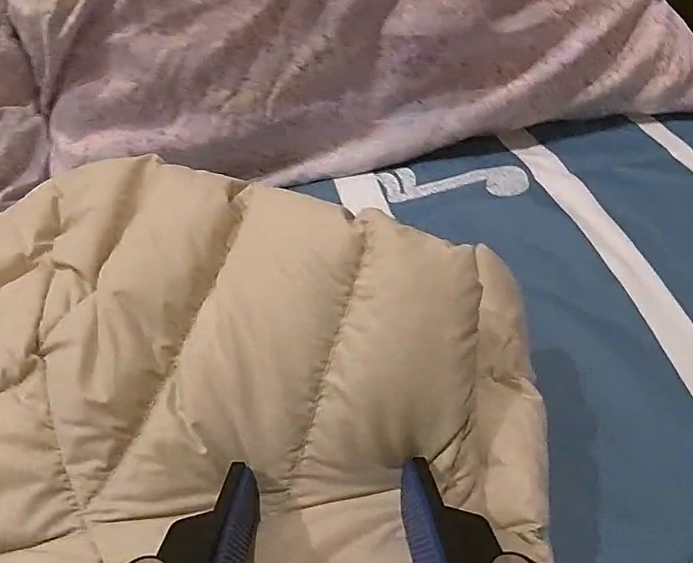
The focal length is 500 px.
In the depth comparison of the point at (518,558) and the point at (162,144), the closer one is the point at (518,558).
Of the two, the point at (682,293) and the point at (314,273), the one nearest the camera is the point at (314,273).
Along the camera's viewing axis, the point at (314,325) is 120 mm out.
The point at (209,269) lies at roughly 133 mm from the camera.
